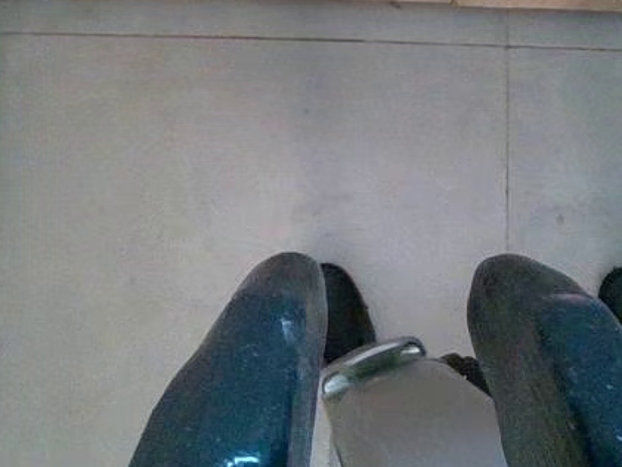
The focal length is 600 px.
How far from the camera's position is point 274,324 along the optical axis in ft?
0.231

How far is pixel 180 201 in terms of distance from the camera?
2.179 feet

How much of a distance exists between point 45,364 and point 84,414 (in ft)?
0.225

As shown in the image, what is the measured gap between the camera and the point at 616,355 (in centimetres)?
6.3

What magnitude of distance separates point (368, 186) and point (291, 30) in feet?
0.622

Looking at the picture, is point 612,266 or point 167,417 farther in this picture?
point 612,266

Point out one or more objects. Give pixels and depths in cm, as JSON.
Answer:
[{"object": "pale tiled floor", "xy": [248, 164], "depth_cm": 66.1}]

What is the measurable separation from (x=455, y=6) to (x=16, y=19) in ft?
1.552

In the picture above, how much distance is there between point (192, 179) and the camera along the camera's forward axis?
2.177 ft

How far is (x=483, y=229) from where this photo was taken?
0.655m

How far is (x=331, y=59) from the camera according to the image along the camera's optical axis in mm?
659

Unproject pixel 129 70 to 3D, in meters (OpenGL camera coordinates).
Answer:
(-0.195, 0.176, -0.665)

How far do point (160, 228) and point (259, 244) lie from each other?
0.108 m

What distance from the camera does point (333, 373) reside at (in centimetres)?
35.5

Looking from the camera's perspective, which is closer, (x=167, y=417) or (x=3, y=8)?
(x=167, y=417)

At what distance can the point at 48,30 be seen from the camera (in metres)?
0.667

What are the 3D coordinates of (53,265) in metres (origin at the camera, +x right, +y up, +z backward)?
(-0.274, -0.034, -0.667)
